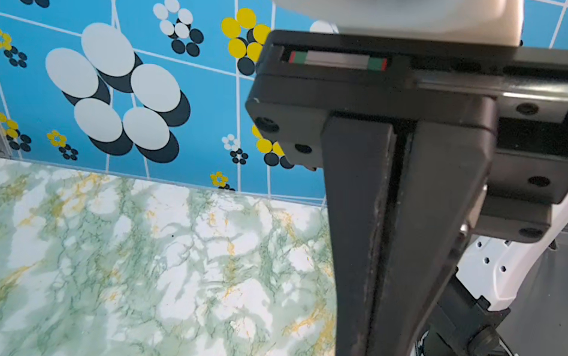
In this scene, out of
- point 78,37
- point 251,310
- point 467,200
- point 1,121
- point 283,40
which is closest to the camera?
point 467,200

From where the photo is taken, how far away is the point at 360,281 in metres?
0.095

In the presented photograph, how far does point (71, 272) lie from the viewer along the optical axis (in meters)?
0.586

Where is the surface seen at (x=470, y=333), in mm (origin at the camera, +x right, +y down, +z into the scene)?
(204, 158, 401)

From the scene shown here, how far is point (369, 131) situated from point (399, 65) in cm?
2.0

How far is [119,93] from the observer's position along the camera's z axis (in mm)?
735

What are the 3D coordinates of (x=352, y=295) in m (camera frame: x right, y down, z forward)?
(0.018, 0.027, 0.096)

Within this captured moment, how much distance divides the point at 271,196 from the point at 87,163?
13.57 inches

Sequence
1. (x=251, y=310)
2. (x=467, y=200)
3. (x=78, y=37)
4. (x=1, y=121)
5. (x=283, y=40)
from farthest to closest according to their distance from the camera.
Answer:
(x=1, y=121) → (x=78, y=37) → (x=251, y=310) → (x=283, y=40) → (x=467, y=200)

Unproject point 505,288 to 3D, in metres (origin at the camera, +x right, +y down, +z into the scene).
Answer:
(0.228, 0.106, 0.374)

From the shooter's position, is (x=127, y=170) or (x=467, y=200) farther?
(x=127, y=170)

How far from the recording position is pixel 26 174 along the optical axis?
0.730 metres

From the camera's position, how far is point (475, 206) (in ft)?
0.307

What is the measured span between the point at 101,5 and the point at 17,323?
0.418 metres

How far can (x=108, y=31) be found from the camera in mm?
677

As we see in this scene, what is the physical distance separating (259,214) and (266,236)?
51mm

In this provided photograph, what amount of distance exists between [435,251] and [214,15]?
0.605m

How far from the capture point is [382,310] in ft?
0.299

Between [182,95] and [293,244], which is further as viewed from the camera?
[182,95]

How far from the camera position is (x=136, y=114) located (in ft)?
2.466

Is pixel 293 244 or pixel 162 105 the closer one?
pixel 293 244

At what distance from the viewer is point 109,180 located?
0.732 m

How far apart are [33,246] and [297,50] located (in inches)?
24.12
